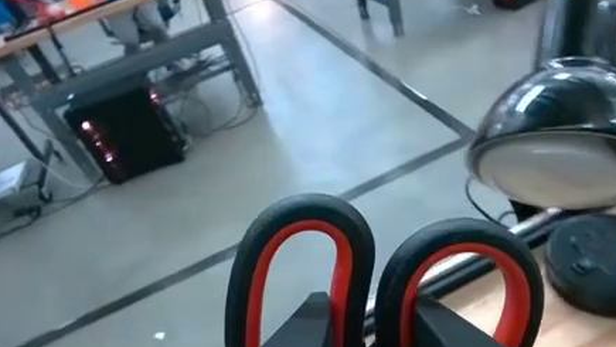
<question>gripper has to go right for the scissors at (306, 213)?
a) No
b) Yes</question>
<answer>a) No</answer>
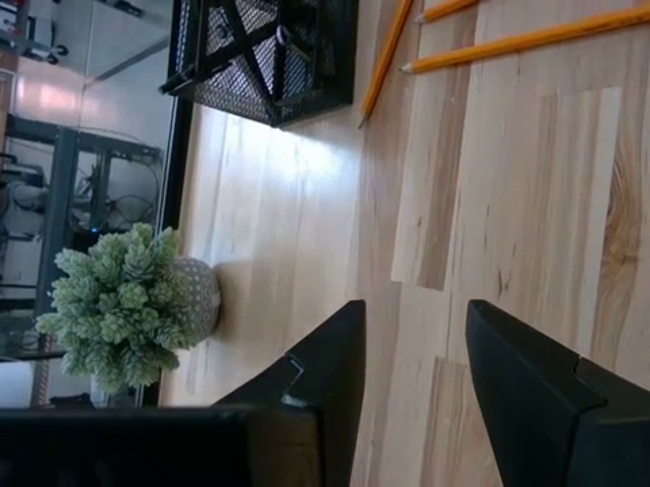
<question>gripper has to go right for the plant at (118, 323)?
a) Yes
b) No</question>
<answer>b) No</answer>
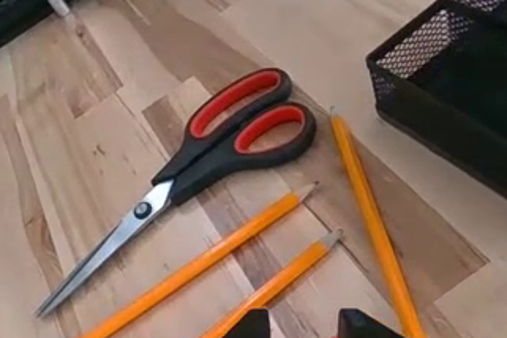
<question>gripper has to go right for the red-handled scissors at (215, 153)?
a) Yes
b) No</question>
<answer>b) No</answer>
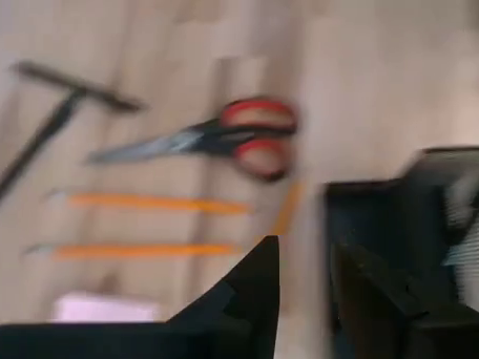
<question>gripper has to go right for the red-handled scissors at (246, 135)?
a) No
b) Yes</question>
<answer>a) No</answer>
